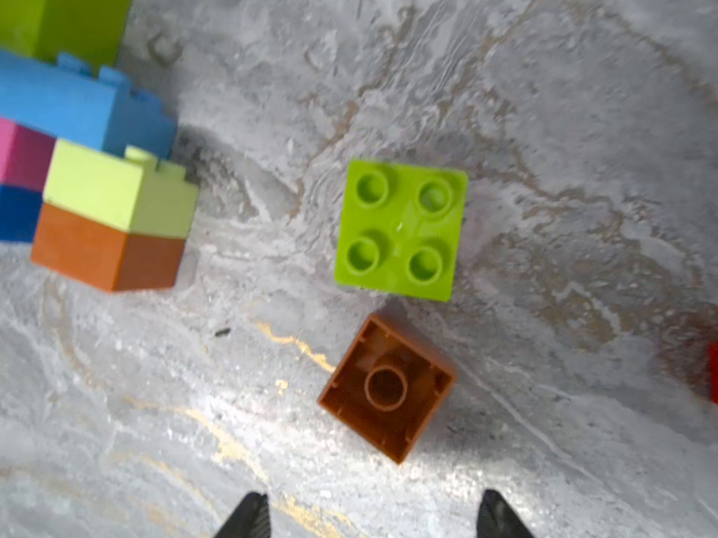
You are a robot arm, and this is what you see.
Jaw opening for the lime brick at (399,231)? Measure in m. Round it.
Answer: 0.03 m.
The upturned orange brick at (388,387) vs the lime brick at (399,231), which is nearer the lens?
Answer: The lime brick.
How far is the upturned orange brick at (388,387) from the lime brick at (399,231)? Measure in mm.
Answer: 50 mm.
